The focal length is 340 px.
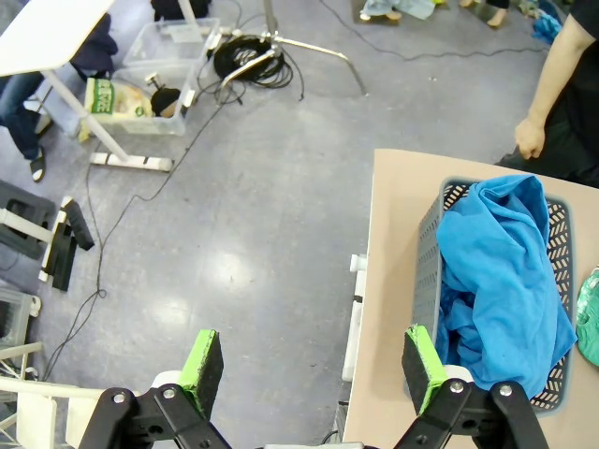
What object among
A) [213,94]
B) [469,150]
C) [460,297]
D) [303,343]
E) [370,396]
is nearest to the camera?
[460,297]

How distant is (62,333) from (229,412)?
0.93 meters

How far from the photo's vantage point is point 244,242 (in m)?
1.41

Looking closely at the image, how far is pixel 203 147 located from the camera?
1560 mm

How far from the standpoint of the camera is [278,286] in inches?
53.34

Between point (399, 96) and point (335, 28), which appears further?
point (335, 28)

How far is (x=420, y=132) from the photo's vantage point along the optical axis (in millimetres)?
1528

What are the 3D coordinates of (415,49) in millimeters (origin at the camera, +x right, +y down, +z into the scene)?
(662, -1029, 1697)

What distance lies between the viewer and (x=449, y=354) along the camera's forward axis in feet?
1.33

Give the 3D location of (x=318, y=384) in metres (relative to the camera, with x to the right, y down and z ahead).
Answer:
(0.073, 0.617, 1.238)

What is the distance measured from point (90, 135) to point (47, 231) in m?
0.61

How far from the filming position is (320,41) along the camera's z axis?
1.73 metres

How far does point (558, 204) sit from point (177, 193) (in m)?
1.46

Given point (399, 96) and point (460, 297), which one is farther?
point (399, 96)

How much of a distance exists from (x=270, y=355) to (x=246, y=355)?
99mm

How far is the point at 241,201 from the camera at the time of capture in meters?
1.47

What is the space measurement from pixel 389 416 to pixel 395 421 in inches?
0.49

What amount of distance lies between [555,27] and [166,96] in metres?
2.67

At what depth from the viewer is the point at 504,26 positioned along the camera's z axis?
1.78 meters

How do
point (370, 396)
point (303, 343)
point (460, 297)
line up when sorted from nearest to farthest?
1. point (460, 297)
2. point (370, 396)
3. point (303, 343)

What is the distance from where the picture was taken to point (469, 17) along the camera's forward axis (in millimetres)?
1809

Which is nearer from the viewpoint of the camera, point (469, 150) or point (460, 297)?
point (460, 297)

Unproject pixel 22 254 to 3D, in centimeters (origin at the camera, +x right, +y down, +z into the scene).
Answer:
(-158.6, 15.6, 147.8)
